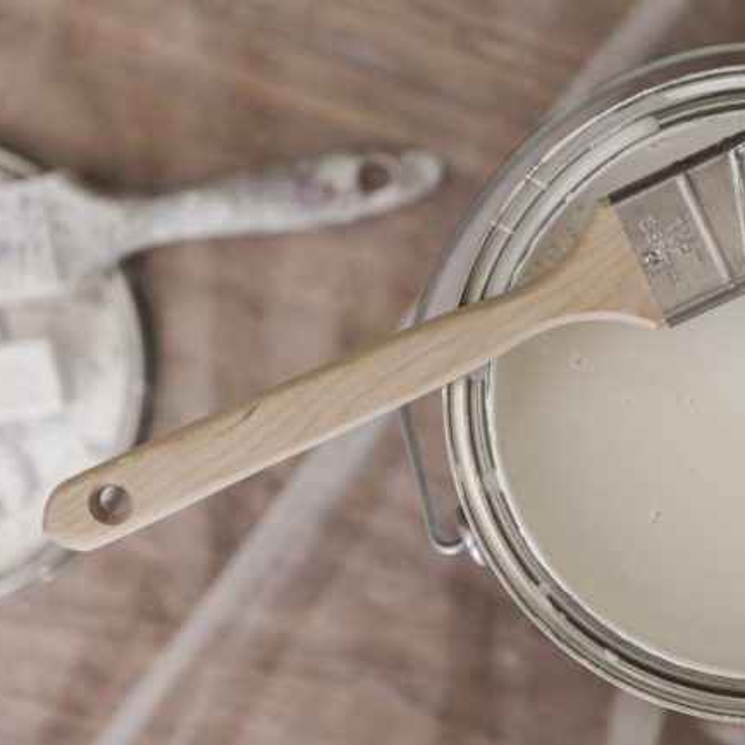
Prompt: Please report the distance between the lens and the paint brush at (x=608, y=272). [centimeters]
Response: 43.9

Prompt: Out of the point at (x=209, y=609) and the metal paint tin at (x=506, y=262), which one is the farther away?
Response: point at (x=209, y=609)

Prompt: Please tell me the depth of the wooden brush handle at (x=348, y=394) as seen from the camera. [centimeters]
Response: 43.1

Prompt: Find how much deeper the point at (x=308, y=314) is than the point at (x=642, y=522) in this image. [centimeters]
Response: 7.1

